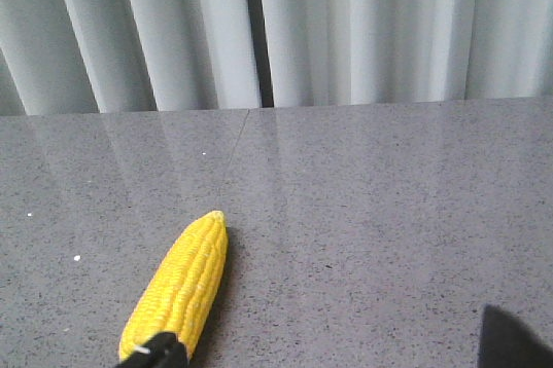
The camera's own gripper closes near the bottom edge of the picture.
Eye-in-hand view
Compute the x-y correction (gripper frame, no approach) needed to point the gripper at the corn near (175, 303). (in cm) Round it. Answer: 11 centimeters to the left and 10 centimeters down
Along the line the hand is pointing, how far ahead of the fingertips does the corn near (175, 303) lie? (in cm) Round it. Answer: approx. 20 centimeters
